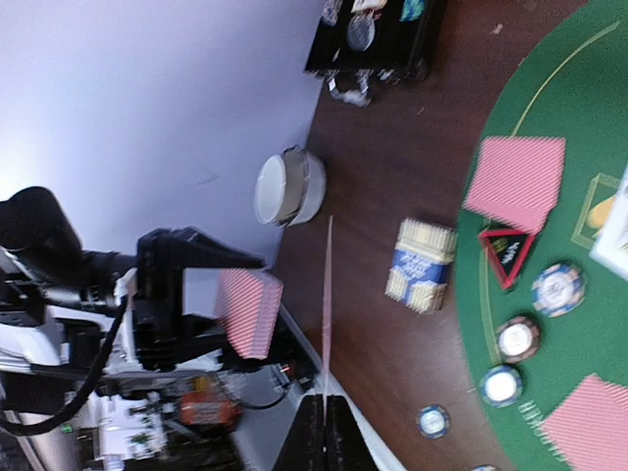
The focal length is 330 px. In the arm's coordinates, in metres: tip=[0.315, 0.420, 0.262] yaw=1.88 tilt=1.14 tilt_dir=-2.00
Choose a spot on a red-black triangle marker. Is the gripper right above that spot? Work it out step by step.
Red-black triangle marker: pixel (506, 245)
Spot straight below the gripper: (568, 331)
Offset right in the picture ≈ -0.048 m
Offset up in the picture ≈ 0.080 m
Picture right, in the arm's axes = (cos(yaw), sin(yaw)) = (cos(1.88), sin(1.88)) = (-0.304, 0.953)
Picture up, in the arm's axes = (-sin(yaw), cos(yaw)) = (-0.953, -0.304)
Move = offset right × picture right + offset up × picture up = -0.048 × (-0.304, 0.953) + 0.080 × (-0.953, -0.304) = (-0.062, -0.070) m
Goal = tip + move = (0.315, 0.420) + (-0.062, -0.070) = (0.253, 0.350) m
Length of the move = √((-0.062)² + (-0.070)²) = 0.094 m
Lined up (within 0.02 m)? 0.094 ≥ 0.02, so no
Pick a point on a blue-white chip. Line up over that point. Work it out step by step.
Blue-white chip: pixel (435, 424)
Spot straight below the gripper: (568, 331)
Offset right in the picture ≈ -0.151 m
Offset up in the picture ≈ -0.102 m
Picture right, in the arm's axes = (cos(yaw), sin(yaw)) = (cos(1.88), sin(1.88)) = (-0.304, 0.953)
Picture up, in the arm's axes = (-sin(yaw), cos(yaw)) = (-0.953, -0.304)
Move = offset right × picture right + offset up × picture up = -0.151 × (-0.304, 0.953) + (-0.102) × (-0.953, -0.304) = (0.143, -0.113) m
Goal = tip + move = (0.315, 0.420) + (0.143, -0.113) = (0.458, 0.307) m
Length of the move = √(0.143² + (-0.113)²) = 0.182 m
Lined up before the move (within 0.02 m)? 0.182 ≥ 0.02, so no
